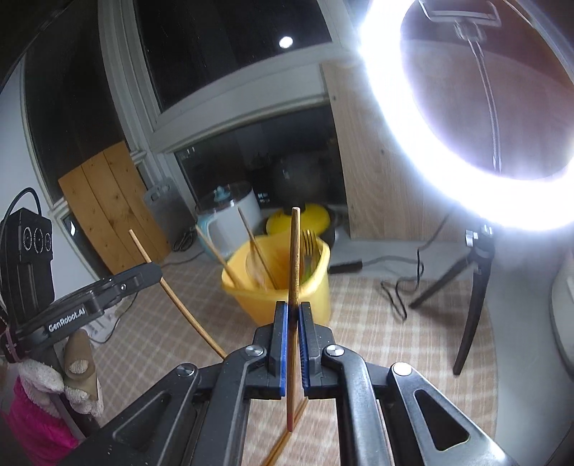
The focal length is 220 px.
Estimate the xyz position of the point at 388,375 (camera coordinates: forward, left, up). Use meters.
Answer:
(0.065, -0.036, -0.046)

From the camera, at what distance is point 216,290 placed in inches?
19.81

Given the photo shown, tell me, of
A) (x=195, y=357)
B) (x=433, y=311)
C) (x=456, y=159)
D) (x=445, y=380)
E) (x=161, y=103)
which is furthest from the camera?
(x=161, y=103)

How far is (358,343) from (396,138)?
1.244 ft

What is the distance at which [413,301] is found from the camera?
326 millimetres

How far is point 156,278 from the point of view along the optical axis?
0.553 feet

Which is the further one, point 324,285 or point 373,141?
point 373,141

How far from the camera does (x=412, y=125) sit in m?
0.167

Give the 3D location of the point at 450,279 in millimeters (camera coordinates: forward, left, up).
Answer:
(243, -221, -43)

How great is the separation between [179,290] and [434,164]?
0.606 meters

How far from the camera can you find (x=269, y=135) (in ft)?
1.832

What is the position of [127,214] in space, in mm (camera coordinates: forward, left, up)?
(572, 522, 111)

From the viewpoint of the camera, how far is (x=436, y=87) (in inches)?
9.99

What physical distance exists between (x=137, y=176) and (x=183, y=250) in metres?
0.316

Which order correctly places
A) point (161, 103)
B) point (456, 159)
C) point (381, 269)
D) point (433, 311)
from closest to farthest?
1. point (456, 159)
2. point (433, 311)
3. point (381, 269)
4. point (161, 103)

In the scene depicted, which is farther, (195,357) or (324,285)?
(195,357)

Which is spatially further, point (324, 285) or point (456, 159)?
point (324, 285)

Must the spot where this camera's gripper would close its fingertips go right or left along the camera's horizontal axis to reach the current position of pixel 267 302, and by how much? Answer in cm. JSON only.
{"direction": "left", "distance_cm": 2.9}

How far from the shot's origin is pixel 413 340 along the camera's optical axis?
28.7 cm

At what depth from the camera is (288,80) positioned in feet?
1.264

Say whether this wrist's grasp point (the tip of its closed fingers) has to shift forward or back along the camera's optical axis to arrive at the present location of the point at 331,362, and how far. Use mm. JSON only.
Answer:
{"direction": "back", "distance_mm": 55}

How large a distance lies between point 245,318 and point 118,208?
540 millimetres

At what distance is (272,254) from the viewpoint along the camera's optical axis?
1.202 ft

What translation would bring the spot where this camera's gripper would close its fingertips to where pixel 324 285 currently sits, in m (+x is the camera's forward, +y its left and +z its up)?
(0.176, -0.049, -0.016)

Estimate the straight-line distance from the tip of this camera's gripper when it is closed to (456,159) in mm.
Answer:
198

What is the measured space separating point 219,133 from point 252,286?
50.7cm

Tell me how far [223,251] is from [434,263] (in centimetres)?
50.0
